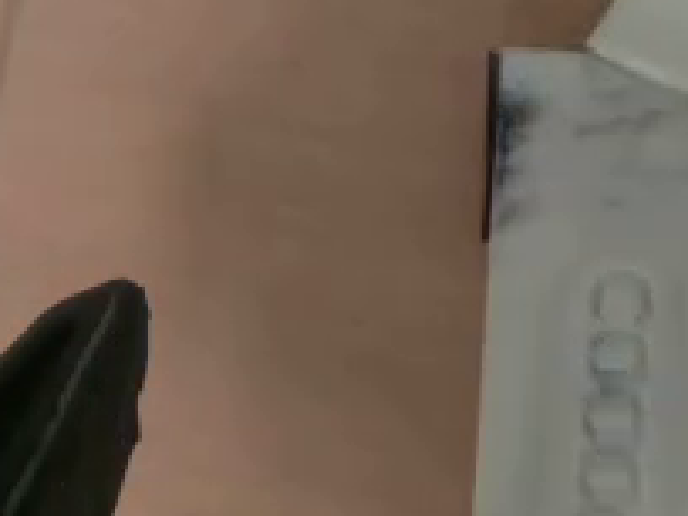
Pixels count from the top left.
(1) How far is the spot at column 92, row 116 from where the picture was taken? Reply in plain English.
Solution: Seen from the camera, the spot at column 92, row 116 lies at a depth of 21.7 cm.
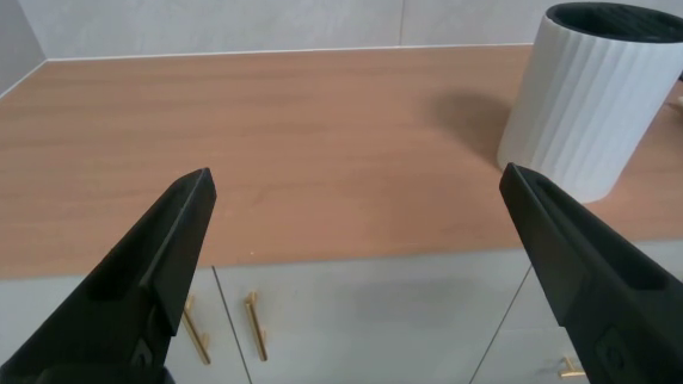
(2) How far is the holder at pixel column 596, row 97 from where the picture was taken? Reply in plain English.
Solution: Seen from the camera, the holder at pixel column 596, row 97 lies at a depth of 41.3 cm.
